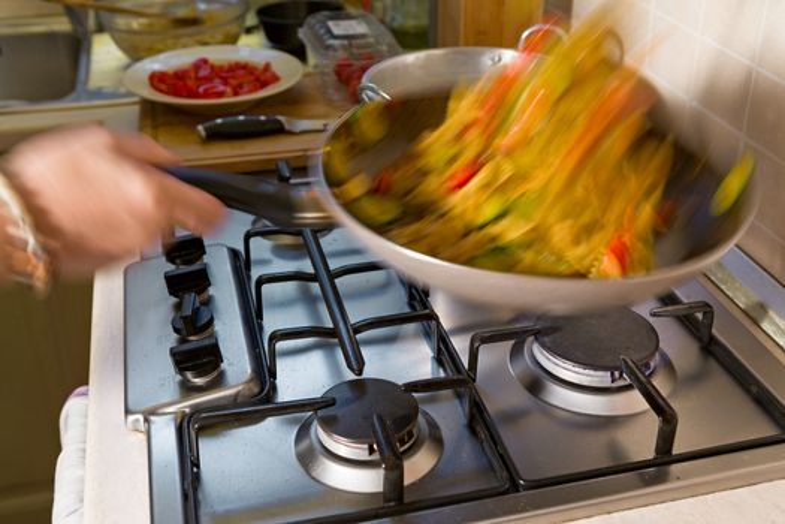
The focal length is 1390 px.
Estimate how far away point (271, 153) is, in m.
1.513
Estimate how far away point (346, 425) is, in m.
1.084
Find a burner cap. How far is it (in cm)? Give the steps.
Pixel: (600, 339)
Opposite edges: (536, 337), (658, 340)
Size in pixels = sqrt((658 - 536)**2 + (340 - 337)**2) = 122 px
Real size ~ 10.3 cm
Distance = focal length * real size / size in pixels = 1390 * 10.3 / 122 = 117.4 cm
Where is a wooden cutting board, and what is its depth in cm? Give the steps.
Pixel: (250, 147)
Opposite edges: (144, 132), (350, 105)
Size in pixels = sqrt((350 - 144)**2 + (132 - 105)**2) = 208 px
Real size ~ 23.5 cm
Distance = focal length * real size / size in pixels = 1390 * 23.5 / 208 = 157.0 cm
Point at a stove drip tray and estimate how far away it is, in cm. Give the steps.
Pixel: (592, 361)
Opposite edges: (510, 363), (670, 361)
Size in pixels = sqrt((670 - 510)**2 + (363 - 361)**2) = 160 px
Real size ~ 13.3 cm
Distance = focal length * real size / size in pixels = 1390 * 13.3 / 160 = 115.5 cm
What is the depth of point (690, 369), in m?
1.173
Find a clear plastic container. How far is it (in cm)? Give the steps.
Pixel: (346, 48)
Opposite edges: (308, 56), (393, 39)
Size in pixels = sqrt((393 - 308)**2 + (56 - 39)**2) = 87 px
Real size ~ 10.7 cm
Distance = focal length * real size / size in pixels = 1390 * 10.7 / 87 = 171.0 cm
